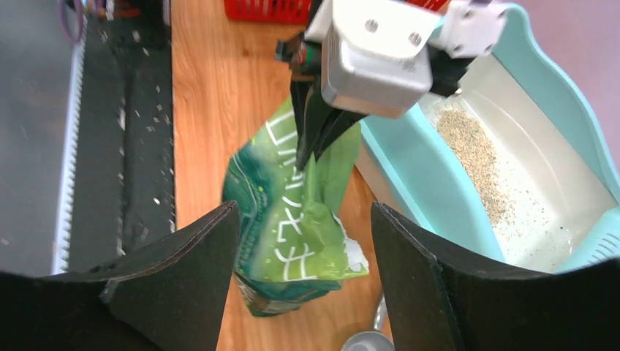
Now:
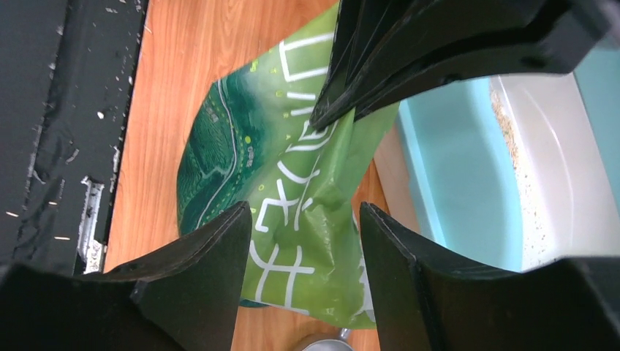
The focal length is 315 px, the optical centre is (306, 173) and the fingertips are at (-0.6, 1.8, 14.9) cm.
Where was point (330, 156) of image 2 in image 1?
[307, 185]
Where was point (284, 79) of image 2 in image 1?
[273, 144]
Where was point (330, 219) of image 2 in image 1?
[317, 220]
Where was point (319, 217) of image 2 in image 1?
[309, 222]
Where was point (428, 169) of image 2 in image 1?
[403, 178]
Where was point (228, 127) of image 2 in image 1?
[246, 184]
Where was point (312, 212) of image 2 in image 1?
[305, 220]
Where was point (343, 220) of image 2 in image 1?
[327, 220]
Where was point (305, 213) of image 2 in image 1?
[301, 222]
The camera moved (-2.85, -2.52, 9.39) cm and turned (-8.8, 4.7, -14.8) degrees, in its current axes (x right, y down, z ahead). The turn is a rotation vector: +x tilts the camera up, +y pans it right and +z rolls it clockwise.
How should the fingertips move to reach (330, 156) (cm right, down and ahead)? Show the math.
Match in image 1: (307, 185)
Lens distortion: small
Corrected for the turn = (307, 185) rotated by (8.8, -4.7, 14.8) degrees = (284, 133)
Parallax in x = 284 - 330 = -46 px
Pixels from centre = 284 - 306 = -22 px
Depth = (focal length × move right - pixels from centre × move ahead) / parallax = (315 × (-2.85) - (-22) × 9.39) / (-46) = (-897.75 - (-206.58)) / (-46) = -691.17 / (-46) = 15.0 cm
Right of the camera = (x - centre x) × depth / focal length = (330 - 306) × 15.0 / 315 = 1.1 cm
Down from the camera = (y - centre y) × depth / focal length = (156 - 173) × 15.0 / 315 = -0.8 cm
From the fingertips = (right, down, depth) - fingertips = (1.1, -0.8, 15.0) - (-0.6, 1.8, 14.9) = (1.7, -2.6, 0.1) cm
Would closing now pinch that exact spot? no
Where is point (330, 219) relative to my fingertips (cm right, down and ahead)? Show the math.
Match in image 1: (317, 220)
Lens distortion: small
Corrected for the turn = (317, 220) rotated by (8.8, -4.7, 14.8) degrees = (285, 170)
Parallax in y = 170 - 219 = -49 px
Pixels from centre = 170 - 173 = -3 px
Depth = (focal length × move down - pixels from centre × move ahead) / parallax = (315 × (-2.52) - (-3) × 9.39) / (-49) = (-793.8 - (-28.17)) / (-49) = -765.63 / (-49) = 15.6 cm
Right of the camera = (x - centre x) × depth / focal length = (330 - 306) × 15.6 / 315 = 1.2 cm
Down from the camera = (y - centre y) × depth / focal length = (219 - 173) × 15.6 / 315 = 2.3 cm
From the fingertips = (right, down, depth) - fingertips = (1.2, 2.3, 15.6) - (-0.6, 1.8, 14.9) = (1.8, 0.5, 0.7) cm
Would closing now pinch that exact spot? yes
